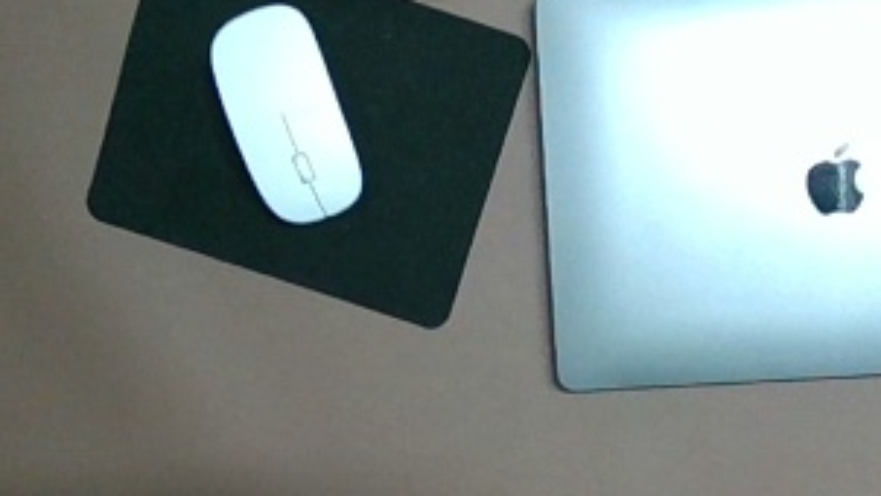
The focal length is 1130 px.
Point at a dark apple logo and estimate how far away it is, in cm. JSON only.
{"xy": [832, 182], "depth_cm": 59.9}
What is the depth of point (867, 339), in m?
0.612
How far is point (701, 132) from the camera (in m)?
0.597
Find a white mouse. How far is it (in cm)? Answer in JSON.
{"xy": [275, 83], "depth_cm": 58.3}
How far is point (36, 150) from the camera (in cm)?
61.2
